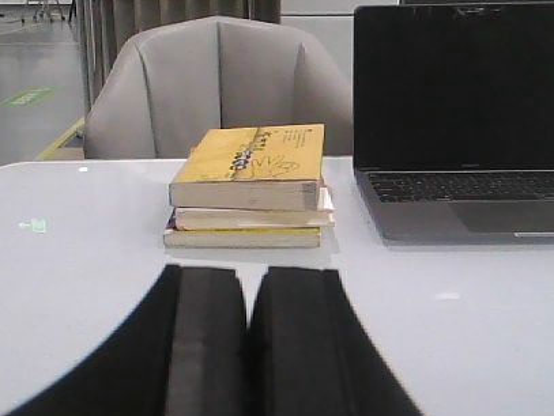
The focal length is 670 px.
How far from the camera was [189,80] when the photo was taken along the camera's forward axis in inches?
45.91

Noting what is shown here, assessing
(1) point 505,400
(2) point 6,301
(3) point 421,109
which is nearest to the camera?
(1) point 505,400

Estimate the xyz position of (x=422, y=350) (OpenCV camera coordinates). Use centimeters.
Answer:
(10.4, 10.1, 49.3)

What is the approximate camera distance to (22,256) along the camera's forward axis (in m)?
0.642

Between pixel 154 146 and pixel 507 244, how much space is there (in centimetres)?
68.1

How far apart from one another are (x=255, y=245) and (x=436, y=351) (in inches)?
8.60

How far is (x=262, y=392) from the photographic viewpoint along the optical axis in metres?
0.084

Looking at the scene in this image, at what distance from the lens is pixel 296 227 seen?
65.3cm

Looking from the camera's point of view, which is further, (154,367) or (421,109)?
(421,109)

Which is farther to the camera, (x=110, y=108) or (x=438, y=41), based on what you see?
(x=110, y=108)

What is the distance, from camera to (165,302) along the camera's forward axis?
10.5 cm

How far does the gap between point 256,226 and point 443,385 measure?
0.835 ft

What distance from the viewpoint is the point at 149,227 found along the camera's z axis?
0.703m

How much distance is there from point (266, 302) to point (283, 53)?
111.9 cm

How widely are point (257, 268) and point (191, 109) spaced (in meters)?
0.625

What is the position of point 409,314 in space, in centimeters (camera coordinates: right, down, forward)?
(10.3, 8.3, 53.7)

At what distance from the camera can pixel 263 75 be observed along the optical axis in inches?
46.73

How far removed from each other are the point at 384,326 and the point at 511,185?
35.1 cm

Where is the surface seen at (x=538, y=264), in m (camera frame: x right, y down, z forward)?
(0.235, 0.050, 0.619)

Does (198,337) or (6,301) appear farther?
(6,301)

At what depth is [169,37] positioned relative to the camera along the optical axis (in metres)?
1.157

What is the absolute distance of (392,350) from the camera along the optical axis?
1.613 feet

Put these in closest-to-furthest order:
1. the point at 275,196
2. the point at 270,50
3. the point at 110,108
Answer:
the point at 275,196
the point at 110,108
the point at 270,50
